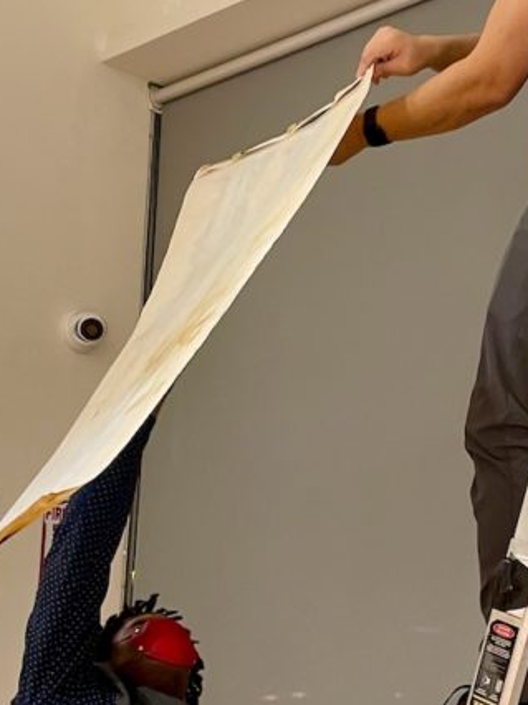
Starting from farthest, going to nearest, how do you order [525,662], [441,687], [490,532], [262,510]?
1. [262,510]
2. [441,687]
3. [490,532]
4. [525,662]

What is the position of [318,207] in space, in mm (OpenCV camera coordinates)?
(135, -347, 3129)

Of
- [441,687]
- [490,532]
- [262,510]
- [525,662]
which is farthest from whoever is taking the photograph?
[262,510]

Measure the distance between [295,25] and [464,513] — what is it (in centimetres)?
137

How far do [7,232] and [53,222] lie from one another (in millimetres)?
141

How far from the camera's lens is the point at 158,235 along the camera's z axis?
354 centimetres

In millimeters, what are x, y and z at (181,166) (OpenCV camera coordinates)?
(-219, -499, 3550)

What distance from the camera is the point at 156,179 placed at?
143 inches

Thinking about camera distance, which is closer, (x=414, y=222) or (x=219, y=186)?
(x=219, y=186)

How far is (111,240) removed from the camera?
137 inches

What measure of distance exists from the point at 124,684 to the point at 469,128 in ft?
5.15

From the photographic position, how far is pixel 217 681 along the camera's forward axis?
118 inches

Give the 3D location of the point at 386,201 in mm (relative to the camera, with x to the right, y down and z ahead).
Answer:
(284, -346, 2964)

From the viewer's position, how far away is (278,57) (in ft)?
11.0

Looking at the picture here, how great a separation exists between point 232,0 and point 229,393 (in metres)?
0.95

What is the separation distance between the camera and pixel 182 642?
180cm

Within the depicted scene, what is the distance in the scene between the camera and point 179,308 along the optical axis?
4.87 ft

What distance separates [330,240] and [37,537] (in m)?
1.03

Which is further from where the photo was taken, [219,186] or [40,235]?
[40,235]

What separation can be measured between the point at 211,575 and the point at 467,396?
32.6 inches

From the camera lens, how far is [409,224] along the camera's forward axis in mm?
2901

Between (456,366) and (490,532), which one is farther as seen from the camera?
(456,366)

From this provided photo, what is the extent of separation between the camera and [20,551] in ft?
10.4
